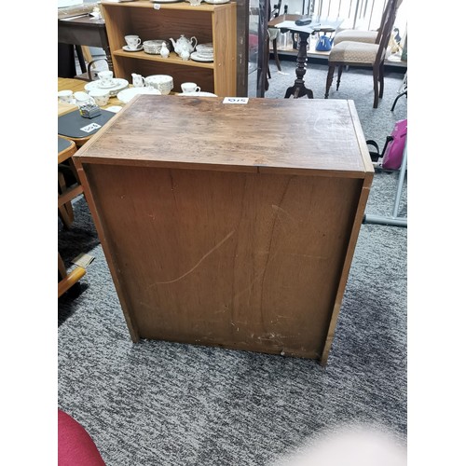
Question: Where along the depth axis is the pink bag, counting from the camera, in meters? Format: JSON
Answer: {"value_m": 3.64}

Question: Depth to the stacked plate at (110, 89), please. Give it in meters. Format: JSON
Answer: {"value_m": 3.31}

Question: Range to the white plate at (134, 92), in meters? Format: JSON
Answer: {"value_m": 3.32}

Question: Is the spot at pixel (200, 368) nearer the camera than the spot at pixel (266, 146) is? Format: JSON
Answer: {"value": false}

Question: Q: distance between the pink bag at (395, 146) and the white plate at (134, 92), in meters? Format: JSON
Answer: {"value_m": 1.81}

